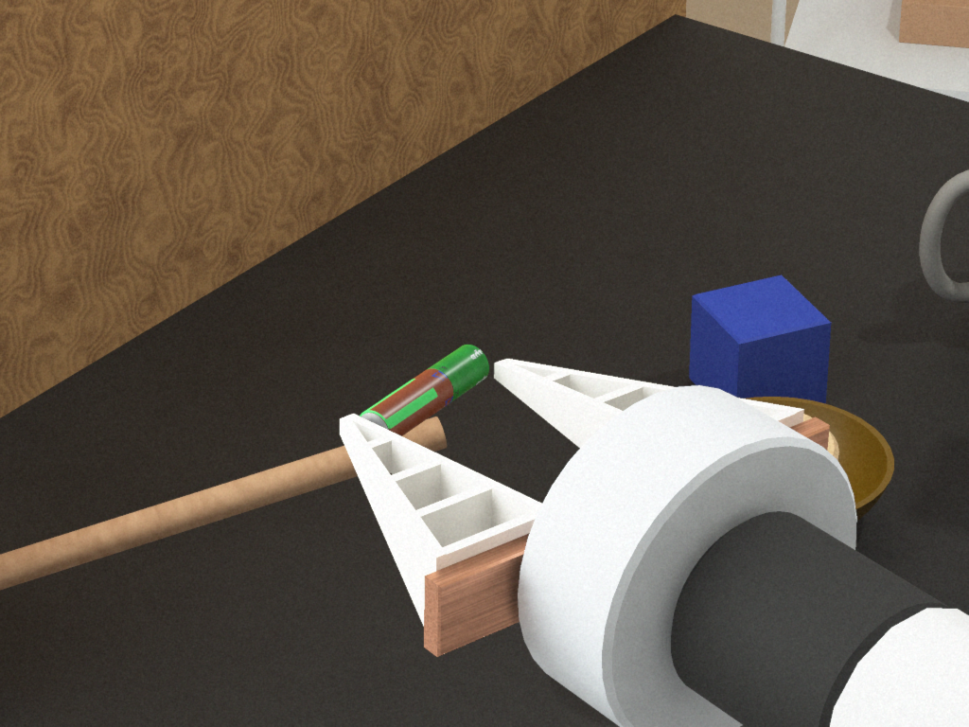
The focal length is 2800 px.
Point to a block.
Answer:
(760, 342)

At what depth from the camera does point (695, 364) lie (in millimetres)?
1346

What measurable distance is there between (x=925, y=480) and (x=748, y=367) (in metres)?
0.097

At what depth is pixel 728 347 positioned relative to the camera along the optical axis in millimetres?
1306

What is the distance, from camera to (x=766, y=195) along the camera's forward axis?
1.517 meters

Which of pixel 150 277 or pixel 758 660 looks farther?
pixel 150 277

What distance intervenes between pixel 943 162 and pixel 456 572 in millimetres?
974

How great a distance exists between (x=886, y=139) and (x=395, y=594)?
1.650ft

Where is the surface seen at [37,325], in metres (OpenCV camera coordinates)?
(-0.213, -0.018, 1.332)

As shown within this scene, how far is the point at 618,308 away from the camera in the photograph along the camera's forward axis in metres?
1.416

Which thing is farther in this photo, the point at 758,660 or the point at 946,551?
the point at 946,551

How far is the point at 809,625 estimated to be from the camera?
592mm

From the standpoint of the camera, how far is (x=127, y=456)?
4.274ft

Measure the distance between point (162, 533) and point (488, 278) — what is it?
0.468 m

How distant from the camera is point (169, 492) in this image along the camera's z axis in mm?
1277

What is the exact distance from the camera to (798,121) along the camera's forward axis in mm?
1592

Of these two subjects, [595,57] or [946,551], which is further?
[595,57]

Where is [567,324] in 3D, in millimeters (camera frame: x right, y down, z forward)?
(42, -20, 1402)
